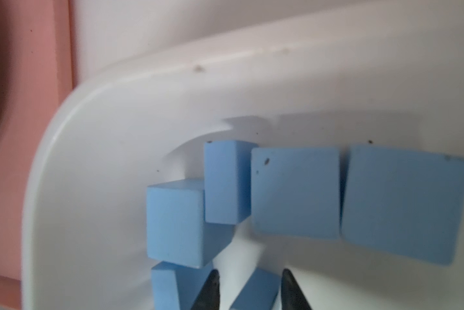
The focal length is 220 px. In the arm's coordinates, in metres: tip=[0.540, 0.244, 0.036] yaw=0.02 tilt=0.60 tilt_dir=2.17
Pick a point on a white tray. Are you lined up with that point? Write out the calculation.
White tray: at (51, 166)
Going straight down, the gripper lands at: (251, 280)
Gap right in the image ≈ -0.051 m
Gap up in the image ≈ 0.046 m
Image right, in the arm's axes = (cos(yaw), sin(yaw)) = (cos(0.02), sin(0.02)) = (1.000, 0.020)
Image up, in the arm's axes = (-sin(yaw), cos(yaw)) = (-0.020, 1.000)
Move = gap right · image right + gap up · image up = -0.051 · (1.000, 0.020) + 0.046 · (-0.020, 1.000) = (-0.052, 0.045) m
Goal = tip + move = (0.540, 0.244) + (-0.052, 0.045) = (0.488, 0.289) m
Distance to move = √((-0.052)² + 0.045²) = 0.069 m
Lined up (within 0.02 m)? 0.069 ≥ 0.02, so no
